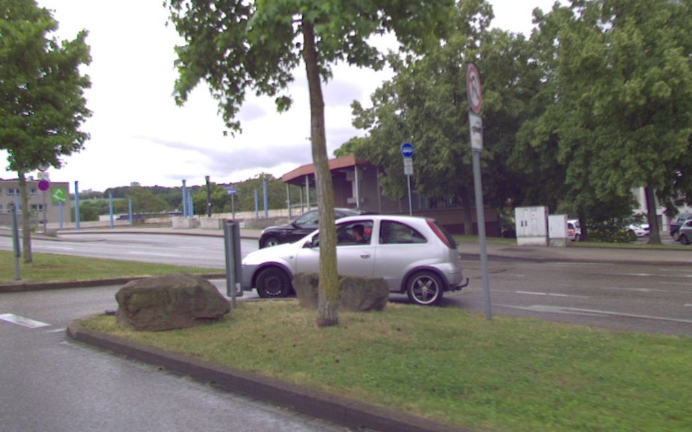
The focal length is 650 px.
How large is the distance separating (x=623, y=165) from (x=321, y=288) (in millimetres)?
17577

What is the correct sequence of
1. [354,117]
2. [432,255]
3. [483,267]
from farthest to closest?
1. [354,117]
2. [432,255]
3. [483,267]

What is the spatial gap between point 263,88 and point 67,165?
9.40 m

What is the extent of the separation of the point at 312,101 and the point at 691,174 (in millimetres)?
21222

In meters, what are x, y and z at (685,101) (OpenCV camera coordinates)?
(12.52, -4.14, 23.92)

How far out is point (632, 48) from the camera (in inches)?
821

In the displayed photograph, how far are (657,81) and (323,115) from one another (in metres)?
17.2

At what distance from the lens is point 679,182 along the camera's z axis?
26.3 m

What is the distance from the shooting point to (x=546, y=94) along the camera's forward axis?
86.1 ft

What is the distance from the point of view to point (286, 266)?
10431 mm

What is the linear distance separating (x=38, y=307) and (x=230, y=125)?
15.1 ft

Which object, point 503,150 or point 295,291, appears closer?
point 295,291

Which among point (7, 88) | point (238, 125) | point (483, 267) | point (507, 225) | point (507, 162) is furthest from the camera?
point (507, 225)

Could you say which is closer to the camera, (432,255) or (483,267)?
(483,267)

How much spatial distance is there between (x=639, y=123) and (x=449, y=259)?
16703 mm

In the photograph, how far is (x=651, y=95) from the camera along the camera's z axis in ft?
72.3

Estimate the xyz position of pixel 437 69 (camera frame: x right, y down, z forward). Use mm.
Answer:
(4222, -6569, 29964)

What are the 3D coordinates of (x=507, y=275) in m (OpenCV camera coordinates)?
(4.02, 1.43, 16.33)

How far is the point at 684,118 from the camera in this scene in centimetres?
2317

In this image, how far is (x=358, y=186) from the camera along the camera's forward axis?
36.6m

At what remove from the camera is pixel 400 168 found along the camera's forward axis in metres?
28.9

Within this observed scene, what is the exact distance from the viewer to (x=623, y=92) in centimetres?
2101

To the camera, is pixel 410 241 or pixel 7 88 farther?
pixel 7 88
